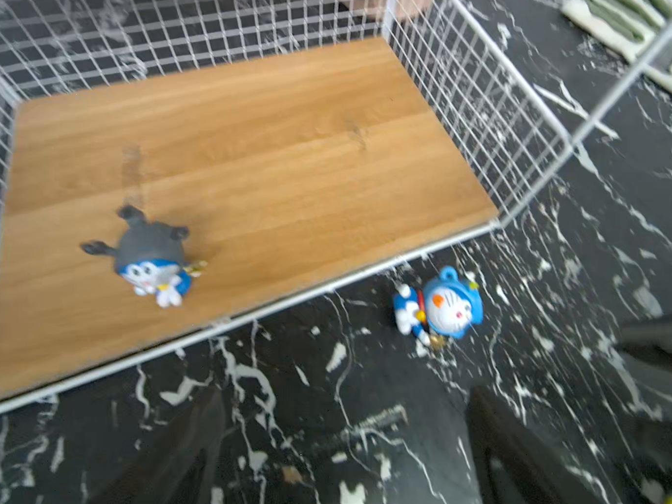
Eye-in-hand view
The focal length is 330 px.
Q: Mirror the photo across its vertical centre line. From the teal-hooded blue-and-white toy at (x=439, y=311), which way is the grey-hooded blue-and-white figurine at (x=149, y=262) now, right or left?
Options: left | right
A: right
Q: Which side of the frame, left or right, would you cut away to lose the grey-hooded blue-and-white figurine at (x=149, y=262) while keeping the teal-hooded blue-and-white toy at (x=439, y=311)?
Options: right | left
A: left
